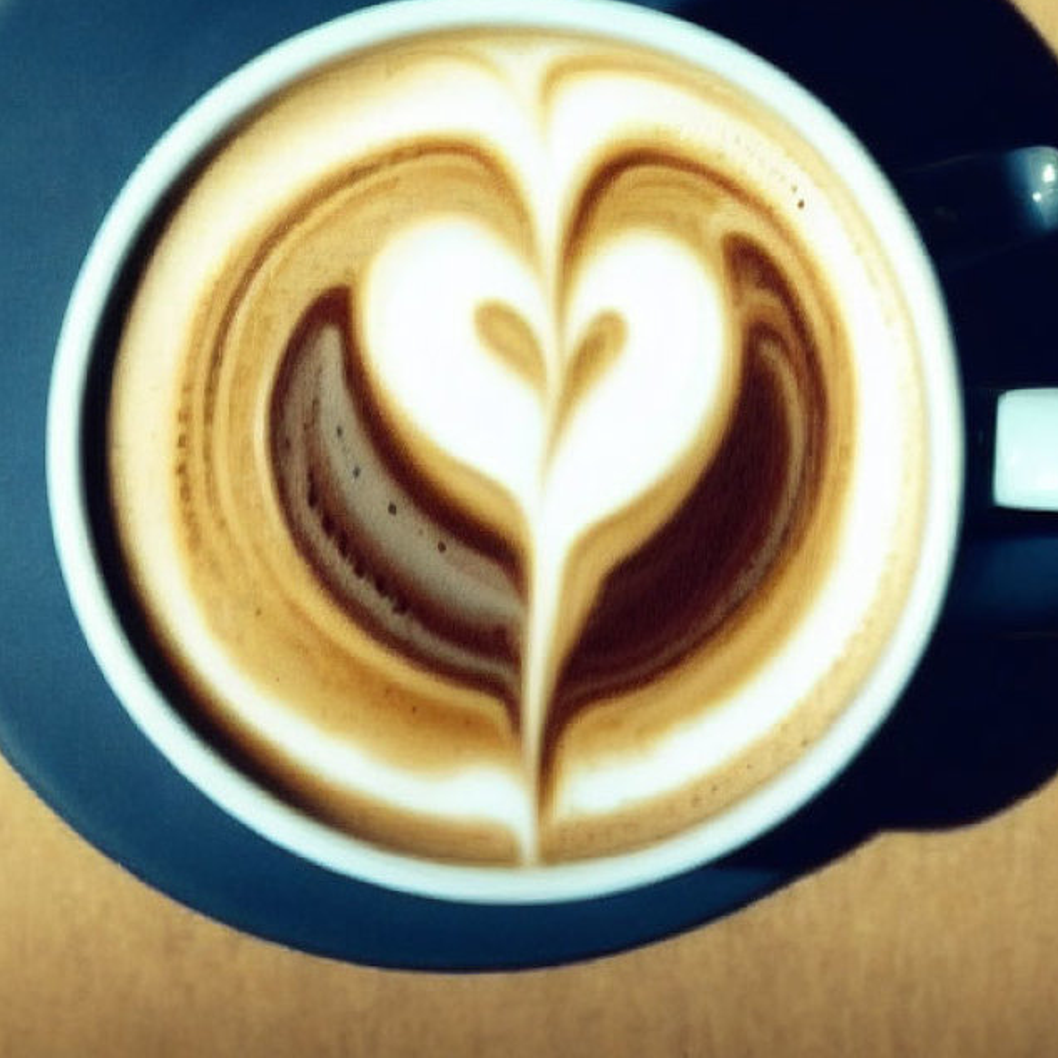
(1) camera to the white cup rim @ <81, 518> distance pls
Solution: 23.7cm
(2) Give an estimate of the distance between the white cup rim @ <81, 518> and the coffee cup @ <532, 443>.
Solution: 5.0cm
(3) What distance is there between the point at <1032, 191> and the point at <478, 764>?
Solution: 8.7cm
